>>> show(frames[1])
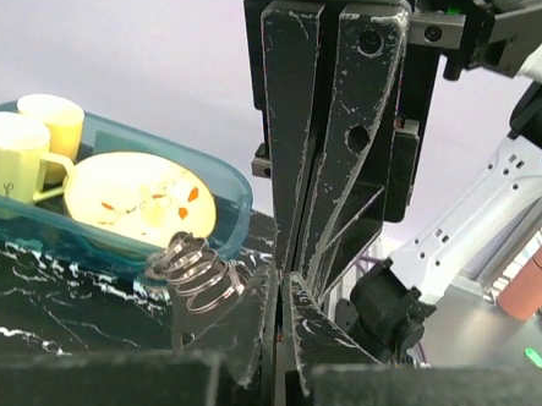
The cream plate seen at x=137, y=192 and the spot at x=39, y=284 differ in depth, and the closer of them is the spot at x=39, y=284.
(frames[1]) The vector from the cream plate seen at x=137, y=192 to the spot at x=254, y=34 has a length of 21 inches.
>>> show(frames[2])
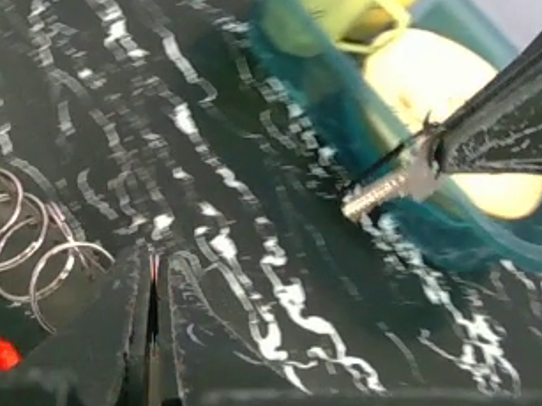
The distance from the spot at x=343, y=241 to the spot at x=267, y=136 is 4 inches.
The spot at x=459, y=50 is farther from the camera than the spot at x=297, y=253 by 7 inches.
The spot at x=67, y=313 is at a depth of 4 inches.
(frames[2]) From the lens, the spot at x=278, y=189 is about 22 inches away.
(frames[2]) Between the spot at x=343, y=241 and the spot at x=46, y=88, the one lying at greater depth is the spot at x=343, y=241.
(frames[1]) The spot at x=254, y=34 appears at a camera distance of 7 inches.
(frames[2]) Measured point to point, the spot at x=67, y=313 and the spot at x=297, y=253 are 17 inches apart.
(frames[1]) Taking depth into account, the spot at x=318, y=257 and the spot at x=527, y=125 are 15 inches apart.
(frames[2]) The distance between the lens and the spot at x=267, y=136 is 23 inches.
